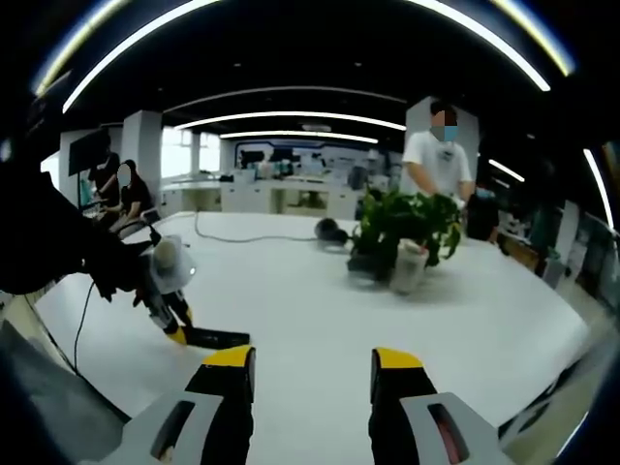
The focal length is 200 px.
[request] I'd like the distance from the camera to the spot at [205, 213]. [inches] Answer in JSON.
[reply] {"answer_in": 45.8}
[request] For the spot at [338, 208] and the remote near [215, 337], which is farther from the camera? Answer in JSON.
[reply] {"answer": "spot at [338, 208]"}
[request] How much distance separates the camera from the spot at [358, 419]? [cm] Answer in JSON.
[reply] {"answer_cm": 20.5}
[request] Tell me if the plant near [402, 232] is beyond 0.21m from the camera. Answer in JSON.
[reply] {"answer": true}
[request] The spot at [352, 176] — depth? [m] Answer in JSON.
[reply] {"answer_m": 3.083}
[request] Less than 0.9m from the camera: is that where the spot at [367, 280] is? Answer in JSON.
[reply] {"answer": true}
